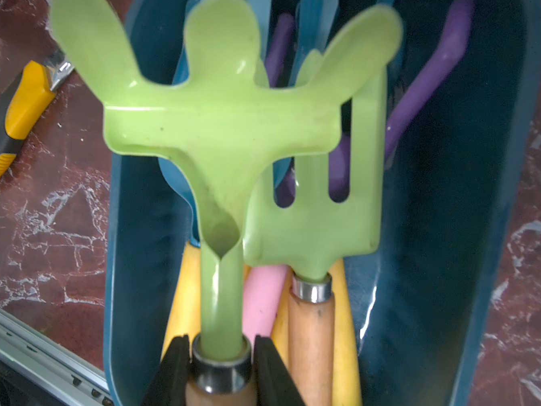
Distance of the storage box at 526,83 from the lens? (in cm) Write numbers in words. Eleven centimetres.
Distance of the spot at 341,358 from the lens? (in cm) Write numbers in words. Sixteen centimetres.
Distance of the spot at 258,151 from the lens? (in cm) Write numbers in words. Eight centimetres.
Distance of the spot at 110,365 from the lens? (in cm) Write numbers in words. Fourteen centimetres.
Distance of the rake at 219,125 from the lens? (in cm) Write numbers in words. Eight centimetres.
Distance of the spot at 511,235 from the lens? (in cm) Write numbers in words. Eighteen centimetres.
